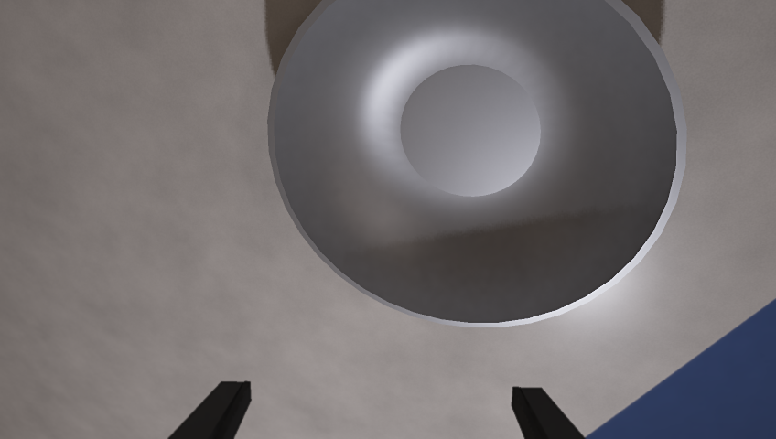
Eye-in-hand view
Please check if the fingers are aligned to the point at x=157, y=199 within 2 inches. Yes or no? -> No
What is the distance that the fingertips are from the bowl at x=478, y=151? Tell me briefly. -> Distance from the fingertips to the bowl: 5.4 inches.
Could you tell me how far to the left or right the point at x=699, y=294 is from the fingers? Use a full sentence. -> To line the gripper up with the point at x=699, y=294, it needs to move 6.3 inches to the right.
How far the fingers are from the point at x=224, y=378? Use a full sentence. -> The gap from the gripper tips to the point at x=224, y=378 is around 11.9 inches.
